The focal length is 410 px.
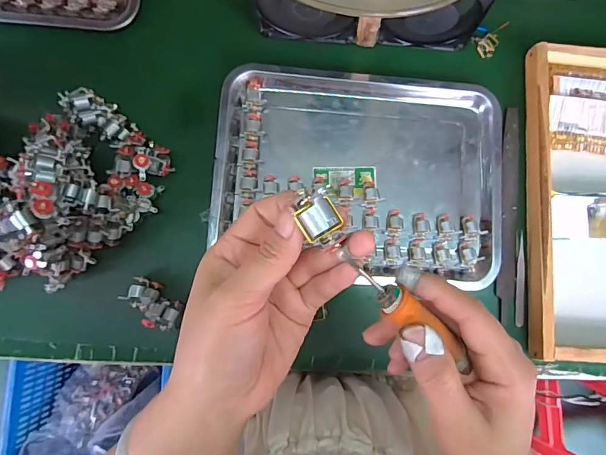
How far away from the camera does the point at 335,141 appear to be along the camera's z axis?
20.67 inches

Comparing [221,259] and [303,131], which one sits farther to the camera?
[303,131]

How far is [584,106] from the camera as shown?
485 mm

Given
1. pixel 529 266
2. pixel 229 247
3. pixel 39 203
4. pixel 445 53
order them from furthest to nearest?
pixel 445 53 → pixel 529 266 → pixel 39 203 → pixel 229 247

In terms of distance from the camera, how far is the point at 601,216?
489 mm

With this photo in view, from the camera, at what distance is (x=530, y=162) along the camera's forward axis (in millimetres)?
499

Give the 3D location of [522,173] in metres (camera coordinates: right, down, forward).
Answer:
(0.288, -0.070, 0.505)

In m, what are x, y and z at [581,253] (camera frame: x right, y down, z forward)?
(0.364, 0.034, 0.493)

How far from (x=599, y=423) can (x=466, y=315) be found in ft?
4.362

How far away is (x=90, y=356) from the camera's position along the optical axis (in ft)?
1.693

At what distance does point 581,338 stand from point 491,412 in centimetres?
40.9

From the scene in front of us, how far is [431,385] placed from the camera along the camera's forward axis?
18.9cm

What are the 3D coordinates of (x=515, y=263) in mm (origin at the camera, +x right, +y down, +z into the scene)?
(269, 45, 488)

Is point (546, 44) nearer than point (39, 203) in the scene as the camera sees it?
No

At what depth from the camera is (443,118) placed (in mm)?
516

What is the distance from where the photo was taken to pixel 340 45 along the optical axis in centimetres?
54.7

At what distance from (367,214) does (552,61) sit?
1.052 ft

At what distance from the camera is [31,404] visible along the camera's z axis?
108.2cm

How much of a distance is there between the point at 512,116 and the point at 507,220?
143mm

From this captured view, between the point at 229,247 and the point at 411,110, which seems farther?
the point at 411,110

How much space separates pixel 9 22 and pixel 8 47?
0.099 ft

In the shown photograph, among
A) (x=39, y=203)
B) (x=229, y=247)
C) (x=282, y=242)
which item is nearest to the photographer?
(x=282, y=242)

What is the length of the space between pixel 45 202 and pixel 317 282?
0.975ft
